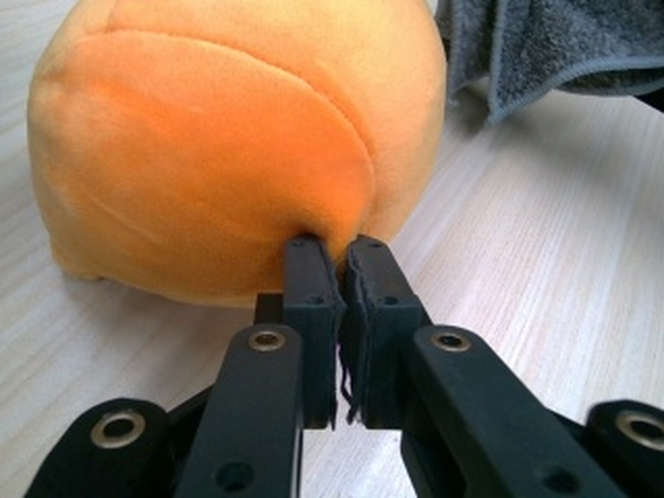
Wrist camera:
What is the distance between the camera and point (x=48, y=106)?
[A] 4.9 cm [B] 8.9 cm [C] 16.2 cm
B
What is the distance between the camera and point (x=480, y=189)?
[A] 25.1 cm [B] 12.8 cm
A
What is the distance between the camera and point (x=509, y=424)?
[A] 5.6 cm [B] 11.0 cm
A
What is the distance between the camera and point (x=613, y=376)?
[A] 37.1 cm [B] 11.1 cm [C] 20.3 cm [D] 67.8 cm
C
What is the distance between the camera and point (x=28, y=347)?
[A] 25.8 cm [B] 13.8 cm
B
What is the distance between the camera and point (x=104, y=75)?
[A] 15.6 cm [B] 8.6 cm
B
